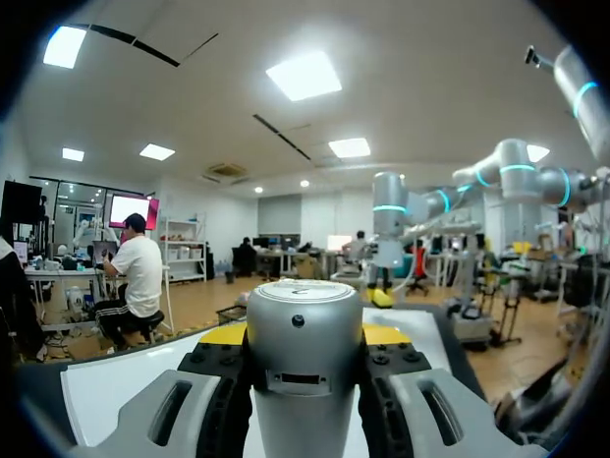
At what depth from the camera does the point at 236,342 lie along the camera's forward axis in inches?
3.10

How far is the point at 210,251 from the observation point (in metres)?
5.112

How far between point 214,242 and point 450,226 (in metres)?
5.271

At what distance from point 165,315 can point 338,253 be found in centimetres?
393.8

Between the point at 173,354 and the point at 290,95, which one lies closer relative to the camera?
the point at 173,354

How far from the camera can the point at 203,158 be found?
356.5cm

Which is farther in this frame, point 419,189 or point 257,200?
point 257,200

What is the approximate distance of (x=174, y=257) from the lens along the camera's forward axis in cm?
406.1

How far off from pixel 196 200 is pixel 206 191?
16.28 inches

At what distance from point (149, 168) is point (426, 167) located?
5910 mm

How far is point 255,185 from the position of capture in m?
5.259

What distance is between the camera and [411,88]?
1675mm

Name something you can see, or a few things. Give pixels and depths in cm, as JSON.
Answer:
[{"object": "probe", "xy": [304, 321], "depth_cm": 6.9}]

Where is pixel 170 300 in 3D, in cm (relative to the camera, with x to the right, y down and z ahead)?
(-228.7, 118.4, 284.3)

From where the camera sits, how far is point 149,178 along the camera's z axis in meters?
4.128

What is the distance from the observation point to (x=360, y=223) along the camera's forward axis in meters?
5.040

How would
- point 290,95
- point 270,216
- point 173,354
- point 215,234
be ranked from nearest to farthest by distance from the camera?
point 173,354
point 290,95
point 215,234
point 270,216

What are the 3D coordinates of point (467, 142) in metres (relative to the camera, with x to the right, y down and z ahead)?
(2.612, -1.443, 2.396)
